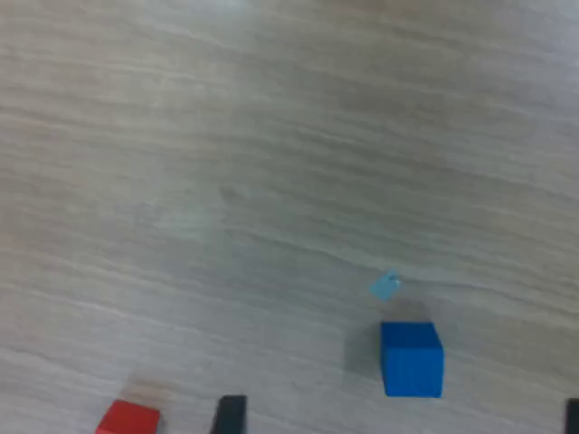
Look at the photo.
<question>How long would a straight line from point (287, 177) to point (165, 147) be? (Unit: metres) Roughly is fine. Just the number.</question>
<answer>0.06</answer>
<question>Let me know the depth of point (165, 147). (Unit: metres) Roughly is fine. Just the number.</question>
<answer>0.26</answer>
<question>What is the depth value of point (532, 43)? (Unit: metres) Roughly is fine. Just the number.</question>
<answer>0.23</answer>
